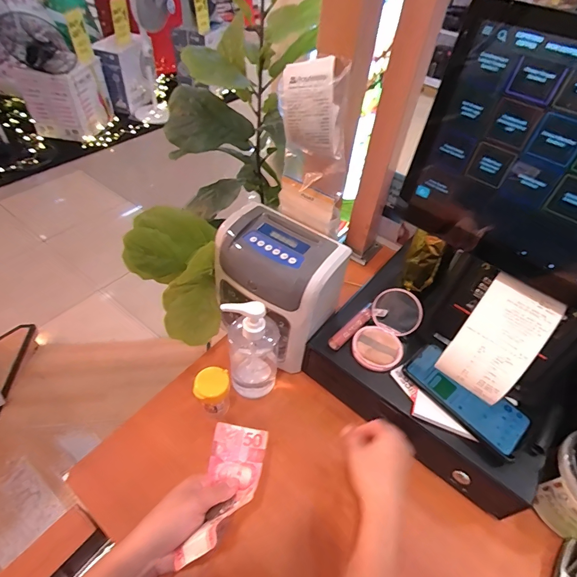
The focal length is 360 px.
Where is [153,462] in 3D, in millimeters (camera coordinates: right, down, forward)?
(-186, 240, 502)

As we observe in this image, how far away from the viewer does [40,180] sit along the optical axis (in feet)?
7.282

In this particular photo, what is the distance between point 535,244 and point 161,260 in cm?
72.4

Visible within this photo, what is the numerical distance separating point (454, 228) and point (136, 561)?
0.780 metres

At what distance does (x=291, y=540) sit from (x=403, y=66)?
66.9 centimetres

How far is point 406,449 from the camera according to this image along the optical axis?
1.371 ft

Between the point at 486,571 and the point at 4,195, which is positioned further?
the point at 4,195

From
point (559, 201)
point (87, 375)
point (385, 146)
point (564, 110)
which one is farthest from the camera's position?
point (87, 375)

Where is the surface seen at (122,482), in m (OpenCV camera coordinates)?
(-0.220, 0.258, 0.485)

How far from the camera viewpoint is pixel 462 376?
1.482 ft

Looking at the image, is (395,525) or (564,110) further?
(395,525)

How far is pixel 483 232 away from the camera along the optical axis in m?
0.779

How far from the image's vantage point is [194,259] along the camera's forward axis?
1.724ft

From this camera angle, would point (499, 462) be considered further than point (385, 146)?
No

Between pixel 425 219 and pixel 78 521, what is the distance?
805mm

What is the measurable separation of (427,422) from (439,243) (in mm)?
262

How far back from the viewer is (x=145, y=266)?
0.563 m

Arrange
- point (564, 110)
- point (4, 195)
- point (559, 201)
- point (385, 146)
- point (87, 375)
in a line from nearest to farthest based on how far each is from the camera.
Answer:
point (564, 110) → point (559, 201) → point (385, 146) → point (87, 375) → point (4, 195)

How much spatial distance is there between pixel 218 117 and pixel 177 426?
0.584 m

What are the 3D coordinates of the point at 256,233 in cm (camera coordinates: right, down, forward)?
(-4.7, -8.0, 52.7)

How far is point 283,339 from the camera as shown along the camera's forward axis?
56.3 centimetres

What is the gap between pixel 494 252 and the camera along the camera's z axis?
788 mm

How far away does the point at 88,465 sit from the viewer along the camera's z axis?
1.602ft
